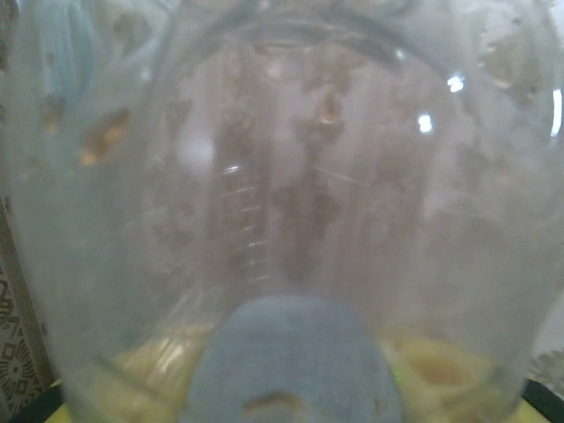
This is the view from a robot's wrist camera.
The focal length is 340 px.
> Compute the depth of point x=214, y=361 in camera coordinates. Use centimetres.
~7.0 cm
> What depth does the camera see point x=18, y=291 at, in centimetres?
~30.3 cm
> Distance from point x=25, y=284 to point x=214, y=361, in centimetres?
~32.8 cm
